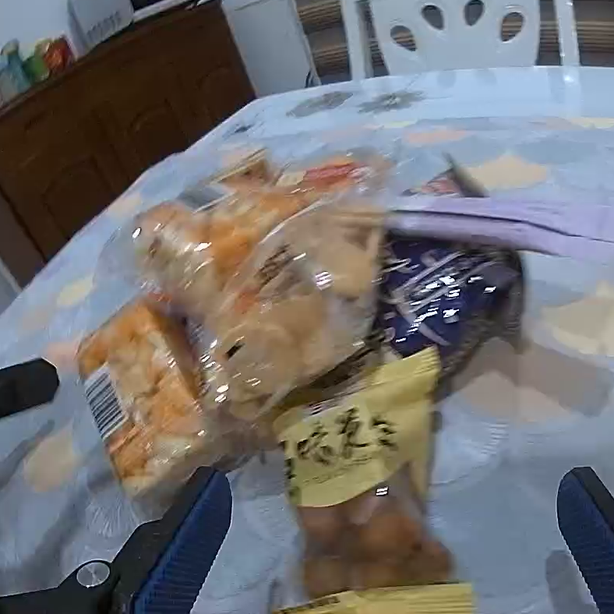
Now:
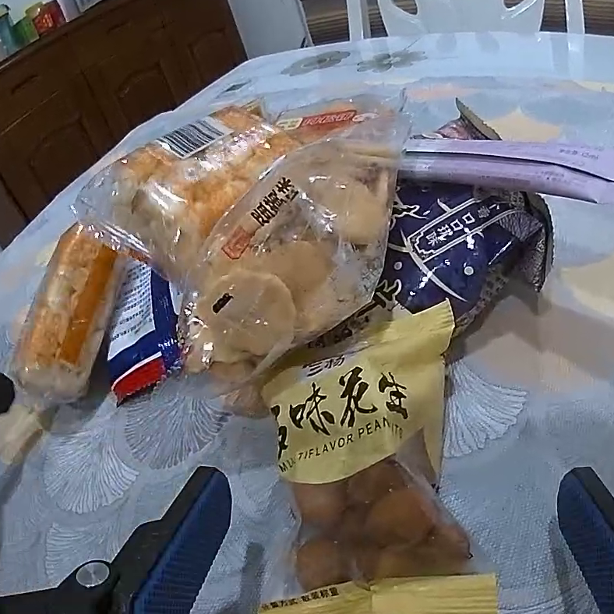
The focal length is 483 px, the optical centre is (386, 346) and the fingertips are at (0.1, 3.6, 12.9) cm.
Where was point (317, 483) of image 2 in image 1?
[319, 507]
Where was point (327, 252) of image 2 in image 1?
[323, 305]
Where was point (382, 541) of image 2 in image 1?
[375, 556]
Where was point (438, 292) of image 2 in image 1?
[424, 338]
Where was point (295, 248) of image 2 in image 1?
[295, 302]
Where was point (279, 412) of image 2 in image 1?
[286, 446]
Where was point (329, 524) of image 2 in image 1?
[329, 541]
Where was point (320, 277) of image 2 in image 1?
[317, 326]
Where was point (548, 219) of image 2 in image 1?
[522, 270]
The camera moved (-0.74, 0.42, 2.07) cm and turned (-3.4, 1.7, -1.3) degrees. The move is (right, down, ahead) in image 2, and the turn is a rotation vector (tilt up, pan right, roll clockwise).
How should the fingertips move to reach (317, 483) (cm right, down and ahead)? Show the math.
Match in image 1: (319, 507)
Lens distortion: small
With the camera's turn undone = (319, 507) rotated by (3.4, -1.7, 1.3) degrees = (302, 475)
Disparity in x = 302 − 317 = -15 px
Pixels from centre = 302 − 386 = -84 px
Depth = (focal length × move right − pixels from centre × move ahead) ÷ disparity = (483 × (-0.74) − (-84) × 2.07) ÷ (-15) = (-357.42 − (-173.88)) ÷ (-15) = -183.54 ÷ (-15) = 12.2 cm
Right of the camera ≈ -1.8 cm
Down from the camera ≈ 3.6 cm
From the fingertips = (right, down, depth) − fingertips = (-1.8, 3.6, 12.2) − (0.1, 3.6, 12.9) = (-1.9, 0.0, -0.7) cm
Between the fingers? yes
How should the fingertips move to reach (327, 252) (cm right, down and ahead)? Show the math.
Match in image 1: (323, 305)
Lens distortion: too large to triangulate
Depth by eye ≈ 12.8 cm
Right of the camera = (x − centre x) × depth ÷ focal length = (327 − 386) × 12.8 ÷ 483 = -1.6 cm
Down from the camera = (y − centre y) × depth ÷ focal length = (252 − 346) × 12.8 ÷ 483 = -2.5 cm
From the fingertips = (right, down, depth) − fingertips = (-1.6, -2.5, 12.8) − (0.1, 3.6, 12.9) = (-1.7, -6.1, -0.1) cm
Between the fingers? no
